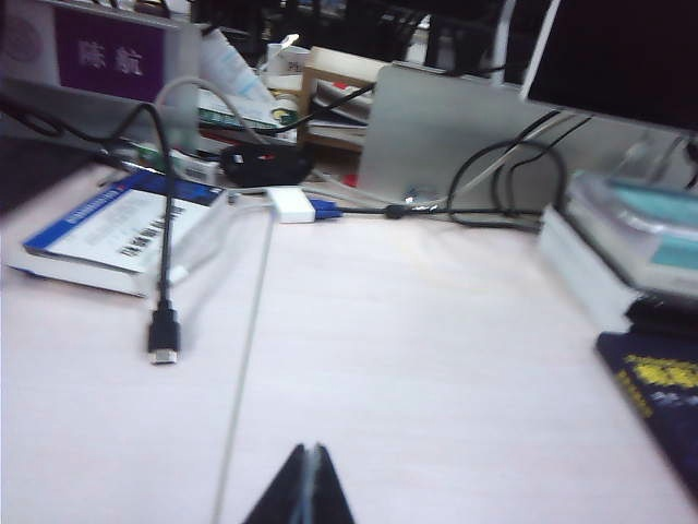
How deep is the blue-and-white box seen at x=115, y=229 relative to the fingertips, in the gripper's pointing direction (m)?

approximately 0.311 m

from the fingertips, is the book seen at x=660, y=399 under 0.8 m away
(Y/N)

Y

Estimate how far the blue-and-white box seen at x=115, y=229 sits to the left or right of the gripper tips. [m]

left: 0.197 m

